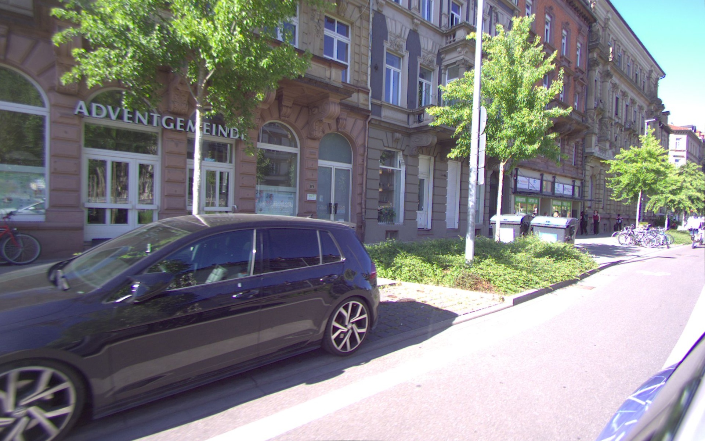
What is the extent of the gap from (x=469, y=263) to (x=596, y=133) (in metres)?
29.0

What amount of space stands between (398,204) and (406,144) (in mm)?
2586

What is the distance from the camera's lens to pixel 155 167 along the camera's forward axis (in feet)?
32.3

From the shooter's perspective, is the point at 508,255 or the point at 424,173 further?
the point at 424,173

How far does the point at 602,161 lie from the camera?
31.7 meters

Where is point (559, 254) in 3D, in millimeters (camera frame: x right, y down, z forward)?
(5635, 977, 9708)

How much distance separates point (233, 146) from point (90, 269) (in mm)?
8951

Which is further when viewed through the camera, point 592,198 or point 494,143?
point 592,198

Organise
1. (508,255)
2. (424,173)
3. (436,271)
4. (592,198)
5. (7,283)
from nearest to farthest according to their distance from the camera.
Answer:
(7,283) < (436,271) < (508,255) < (424,173) < (592,198)

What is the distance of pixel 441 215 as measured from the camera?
57.4ft

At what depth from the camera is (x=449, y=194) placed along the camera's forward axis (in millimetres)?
18373

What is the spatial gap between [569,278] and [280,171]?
33.1ft

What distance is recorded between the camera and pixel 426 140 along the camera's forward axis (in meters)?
15.3

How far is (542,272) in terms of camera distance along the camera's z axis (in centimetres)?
805

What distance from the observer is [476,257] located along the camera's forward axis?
801cm

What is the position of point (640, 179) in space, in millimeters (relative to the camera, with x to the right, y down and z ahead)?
(20266, -2422, 25248)

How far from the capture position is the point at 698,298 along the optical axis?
279 inches

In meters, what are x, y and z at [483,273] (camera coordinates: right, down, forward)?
(2.75, 1.11, 7.38)

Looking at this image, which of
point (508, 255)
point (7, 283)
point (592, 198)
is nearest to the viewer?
point (7, 283)

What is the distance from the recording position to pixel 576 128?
26981 millimetres

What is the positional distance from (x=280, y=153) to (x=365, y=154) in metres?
3.29

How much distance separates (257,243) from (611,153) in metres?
37.5

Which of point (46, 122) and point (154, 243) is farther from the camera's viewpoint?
point (46, 122)
